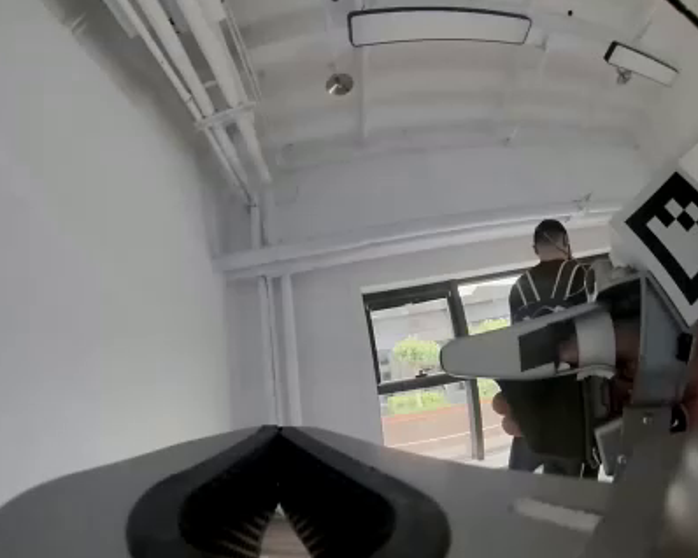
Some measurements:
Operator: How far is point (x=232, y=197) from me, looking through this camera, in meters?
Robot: Roughly 2.443 m
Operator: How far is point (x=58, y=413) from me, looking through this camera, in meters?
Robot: Roughly 0.415 m
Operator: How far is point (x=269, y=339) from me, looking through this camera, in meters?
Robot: Roughly 1.965 m
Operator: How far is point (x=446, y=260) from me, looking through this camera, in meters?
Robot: Roughly 2.473 m
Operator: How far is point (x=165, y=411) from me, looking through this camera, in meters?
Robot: Roughly 0.944 m
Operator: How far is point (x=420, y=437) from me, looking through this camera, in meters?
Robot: Roughly 2.212 m
